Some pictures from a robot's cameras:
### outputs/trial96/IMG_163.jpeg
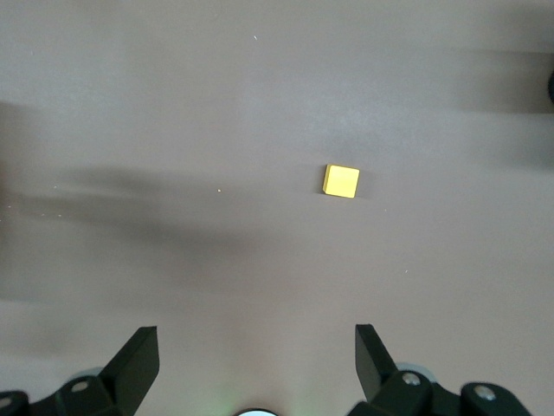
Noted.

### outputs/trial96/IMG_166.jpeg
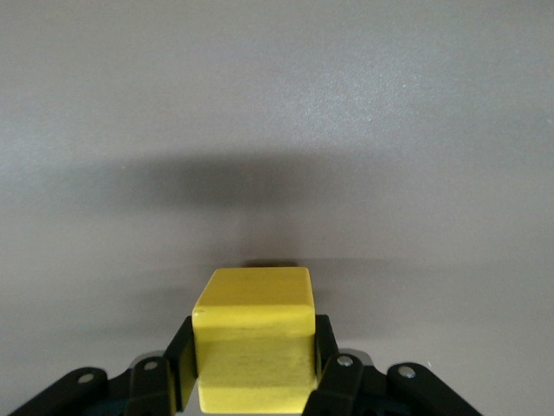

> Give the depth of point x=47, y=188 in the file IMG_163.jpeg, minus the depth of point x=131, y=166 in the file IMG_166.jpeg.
447 millimetres
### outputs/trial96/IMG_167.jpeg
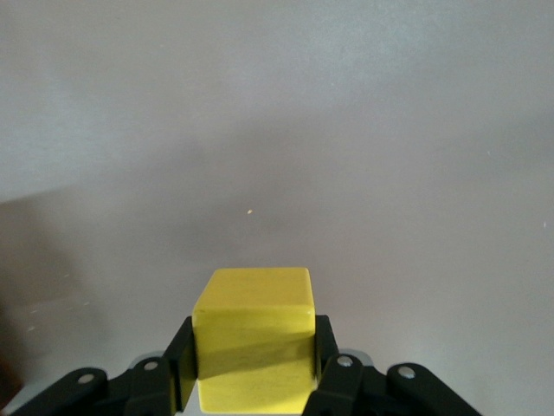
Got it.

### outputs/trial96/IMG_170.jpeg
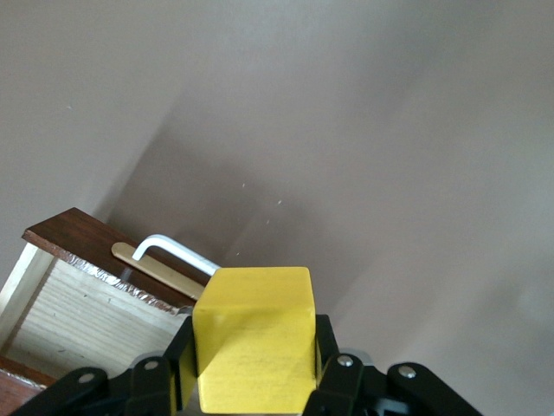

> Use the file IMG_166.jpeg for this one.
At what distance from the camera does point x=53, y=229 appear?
Approx. 199 millimetres
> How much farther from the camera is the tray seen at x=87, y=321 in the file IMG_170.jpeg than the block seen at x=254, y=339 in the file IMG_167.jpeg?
224 millimetres
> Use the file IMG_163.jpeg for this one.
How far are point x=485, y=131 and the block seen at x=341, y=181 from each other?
Approx. 277 millimetres
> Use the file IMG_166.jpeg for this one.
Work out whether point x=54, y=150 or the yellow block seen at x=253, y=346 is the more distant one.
Point x=54, y=150
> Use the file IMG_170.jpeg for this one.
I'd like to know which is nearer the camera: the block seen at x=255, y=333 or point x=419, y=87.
The block seen at x=255, y=333
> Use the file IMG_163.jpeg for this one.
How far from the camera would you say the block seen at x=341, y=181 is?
Approx. 573 millimetres
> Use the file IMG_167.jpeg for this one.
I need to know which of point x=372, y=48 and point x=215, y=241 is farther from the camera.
Point x=215, y=241
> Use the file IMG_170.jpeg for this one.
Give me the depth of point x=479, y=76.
Approx. 435 millimetres
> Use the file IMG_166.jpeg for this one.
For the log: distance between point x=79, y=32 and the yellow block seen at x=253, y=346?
Approx. 182 millimetres
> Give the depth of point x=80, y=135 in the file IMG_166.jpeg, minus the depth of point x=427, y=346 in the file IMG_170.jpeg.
-373 millimetres
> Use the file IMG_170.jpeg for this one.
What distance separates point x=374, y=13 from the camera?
Approx. 406 millimetres
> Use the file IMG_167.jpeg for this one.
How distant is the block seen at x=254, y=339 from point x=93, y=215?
Approx. 429 millimetres
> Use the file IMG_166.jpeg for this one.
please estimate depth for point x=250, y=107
Approx. 180 millimetres
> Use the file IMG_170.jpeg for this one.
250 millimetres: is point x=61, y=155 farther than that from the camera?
Yes
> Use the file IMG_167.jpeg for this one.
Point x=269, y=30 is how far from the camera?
Approx. 382 millimetres
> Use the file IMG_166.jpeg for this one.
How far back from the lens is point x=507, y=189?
Approx. 182 millimetres
